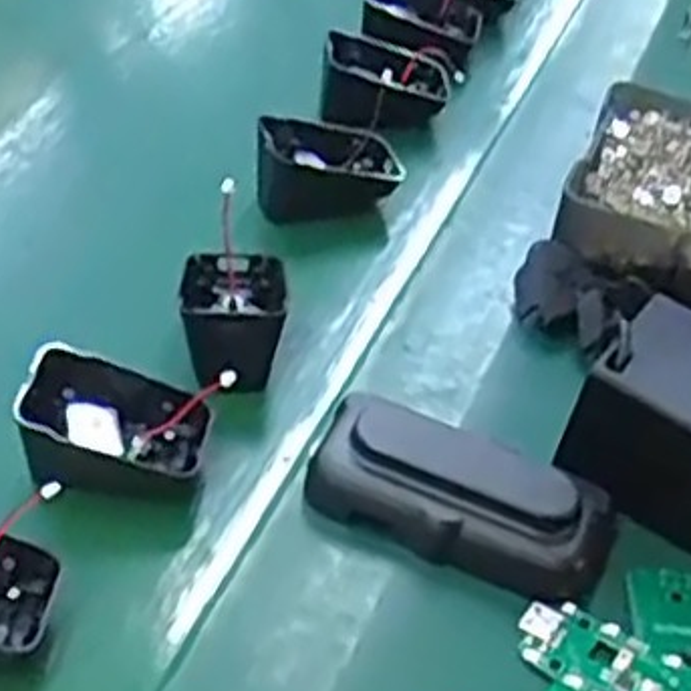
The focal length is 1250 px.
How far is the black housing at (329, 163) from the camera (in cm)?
61.6
